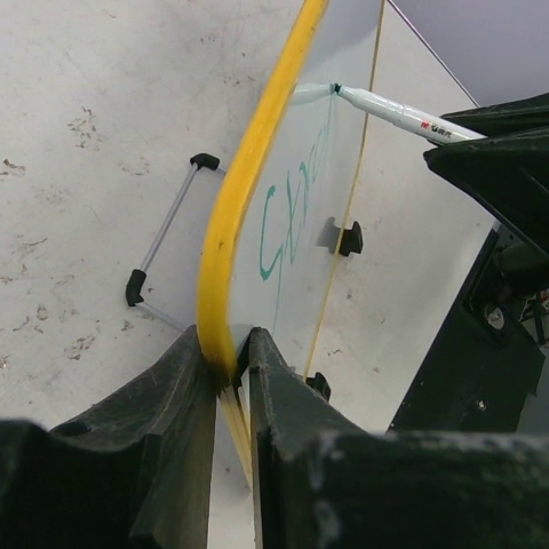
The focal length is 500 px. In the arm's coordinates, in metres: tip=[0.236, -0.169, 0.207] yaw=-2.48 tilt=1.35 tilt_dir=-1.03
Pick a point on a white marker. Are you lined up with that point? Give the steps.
White marker: at (419, 122)
Going straight down, the gripper lands at: (229, 336)
Offset right in the picture ≈ 0.085 m
Offset up in the picture ≈ 0.111 m
Picture right, in the arm's axes = (cos(yaw), sin(yaw)) = (cos(-2.48), sin(-2.48)) = (-0.789, -0.614)
Picture up, in the arm's axes = (-sin(yaw), cos(yaw)) = (0.614, -0.789)
Move = offset right * picture right + offset up * picture up = 0.085 * (-0.789, -0.614) + 0.111 * (0.614, -0.789) = (0.001, -0.140) m
New position = tip + move = (0.236, -0.169) + (0.001, -0.140) = (0.237, -0.309) m
Length of the move = sqrt(0.001^2 + (-0.140)^2) = 0.140 m
Lined up (within 0.02 m)? 0.140 >= 0.02, so no
